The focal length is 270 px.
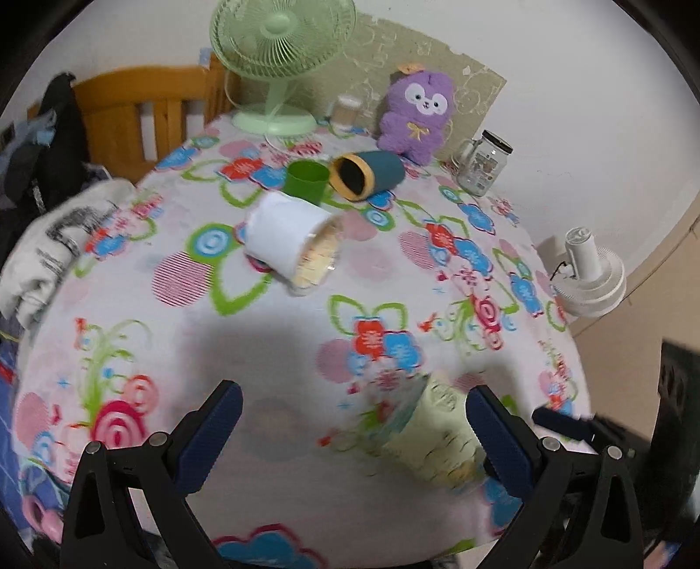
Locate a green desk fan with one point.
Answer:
[280, 57]

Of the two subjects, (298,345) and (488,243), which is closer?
(298,345)

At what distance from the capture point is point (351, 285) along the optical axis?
0.261 meters

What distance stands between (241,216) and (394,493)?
0.302 metres

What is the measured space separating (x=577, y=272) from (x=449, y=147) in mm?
543

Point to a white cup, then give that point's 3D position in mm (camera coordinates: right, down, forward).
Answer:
[289,241], at (-46, -47, 192)

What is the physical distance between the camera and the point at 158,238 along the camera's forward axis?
0.218 metres

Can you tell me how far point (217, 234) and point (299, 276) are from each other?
100mm

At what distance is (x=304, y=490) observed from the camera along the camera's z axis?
0.490 feet

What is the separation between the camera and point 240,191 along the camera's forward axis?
29.2 cm

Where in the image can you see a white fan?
(586,272)

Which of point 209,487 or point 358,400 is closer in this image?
point 209,487

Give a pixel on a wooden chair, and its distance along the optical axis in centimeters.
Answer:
(161,120), 43.0 centimeters

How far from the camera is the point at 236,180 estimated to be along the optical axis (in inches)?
11.83

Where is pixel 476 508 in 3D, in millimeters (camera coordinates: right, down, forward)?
(110, 180, 167)

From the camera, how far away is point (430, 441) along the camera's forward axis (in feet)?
0.464

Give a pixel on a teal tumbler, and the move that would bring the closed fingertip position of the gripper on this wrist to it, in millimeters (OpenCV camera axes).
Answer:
(368, 173), offset (20, -197, 174)

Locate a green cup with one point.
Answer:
(306,180)

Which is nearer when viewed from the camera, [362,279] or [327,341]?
[327,341]

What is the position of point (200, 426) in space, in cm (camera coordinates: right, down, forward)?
(-5.1, 4.1, 7.3)

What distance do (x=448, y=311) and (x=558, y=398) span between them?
210 mm

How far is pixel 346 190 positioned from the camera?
34.6cm

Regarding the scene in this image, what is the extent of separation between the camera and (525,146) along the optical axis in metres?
0.505
